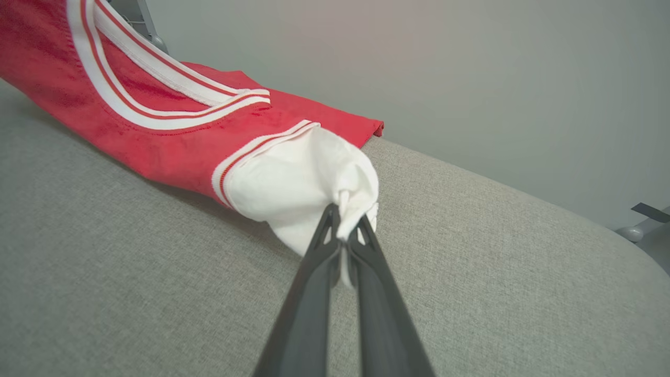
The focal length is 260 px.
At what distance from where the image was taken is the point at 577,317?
0.200 metres

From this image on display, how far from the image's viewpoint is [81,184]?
210 millimetres

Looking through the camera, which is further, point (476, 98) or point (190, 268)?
point (476, 98)

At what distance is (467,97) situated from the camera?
439 mm

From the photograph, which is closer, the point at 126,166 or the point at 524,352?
the point at 524,352

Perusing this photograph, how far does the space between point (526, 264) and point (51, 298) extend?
0.363 m

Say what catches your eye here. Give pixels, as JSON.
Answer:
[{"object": "garment", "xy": [299, 184]}]

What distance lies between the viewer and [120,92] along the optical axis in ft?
0.677

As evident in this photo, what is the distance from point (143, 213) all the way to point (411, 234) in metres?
0.222

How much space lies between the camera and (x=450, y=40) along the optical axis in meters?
0.393

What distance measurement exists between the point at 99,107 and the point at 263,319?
21.5 cm

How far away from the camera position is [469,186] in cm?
29.1

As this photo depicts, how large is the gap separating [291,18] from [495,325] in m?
0.556

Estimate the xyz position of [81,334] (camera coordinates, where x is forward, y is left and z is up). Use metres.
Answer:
(0.147, 0.153, -0.089)

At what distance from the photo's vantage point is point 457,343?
173mm

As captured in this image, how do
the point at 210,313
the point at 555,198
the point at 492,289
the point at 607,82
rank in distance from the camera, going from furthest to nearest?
the point at 555,198 > the point at 607,82 > the point at 492,289 > the point at 210,313

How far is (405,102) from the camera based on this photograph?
49.7 centimetres

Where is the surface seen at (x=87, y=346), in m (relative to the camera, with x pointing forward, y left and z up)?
(0.145, 0.147, -0.094)
